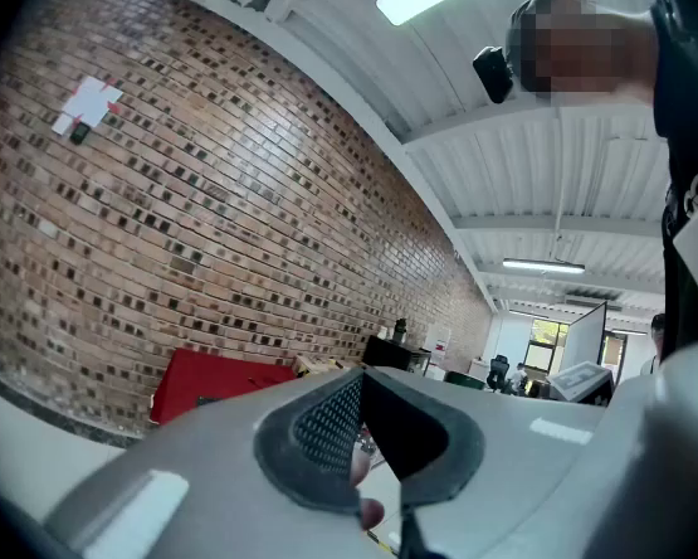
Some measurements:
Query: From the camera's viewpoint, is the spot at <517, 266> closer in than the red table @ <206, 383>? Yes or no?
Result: No
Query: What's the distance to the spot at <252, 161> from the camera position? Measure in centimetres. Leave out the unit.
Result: 82.4
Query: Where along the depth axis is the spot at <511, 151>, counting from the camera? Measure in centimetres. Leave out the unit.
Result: 117.1
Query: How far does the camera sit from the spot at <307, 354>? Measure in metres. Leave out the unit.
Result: 1.174
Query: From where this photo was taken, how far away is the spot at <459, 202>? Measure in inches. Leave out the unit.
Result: 86.7
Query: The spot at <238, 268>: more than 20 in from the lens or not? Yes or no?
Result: Yes
